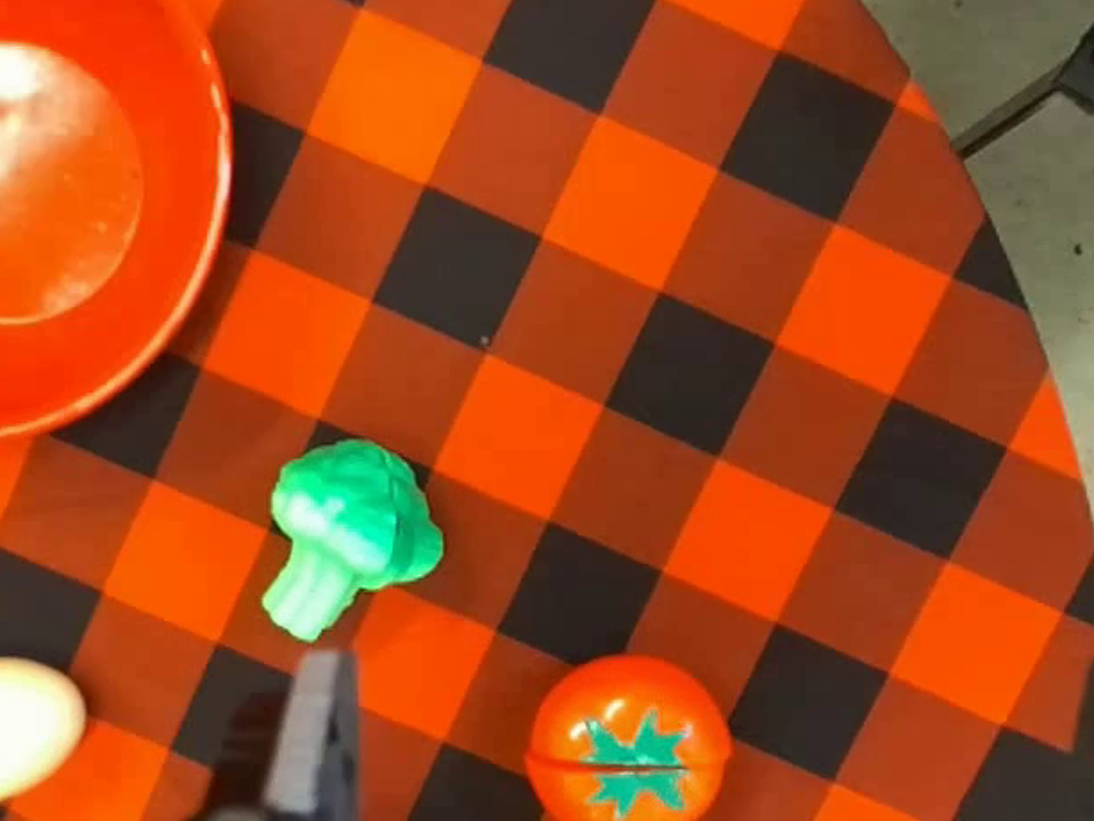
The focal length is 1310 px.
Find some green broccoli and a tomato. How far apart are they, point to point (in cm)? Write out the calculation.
Green broccoli: pixel (348, 502), depth: about 37.7 cm
Tomato: pixel (627, 739), depth: about 39.2 cm
Offset in the image plane: about 10.8 cm
Depth offset = 39.2 - 37.7 = 1.5 cm
Total distance = sqrt(offset in the image plane^2 + depth offset^2) = sqrt(10.8^2 + 1.5^2) = 10.9 cm
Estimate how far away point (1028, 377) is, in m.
0.418
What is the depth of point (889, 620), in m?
0.427
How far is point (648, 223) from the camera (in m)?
0.417
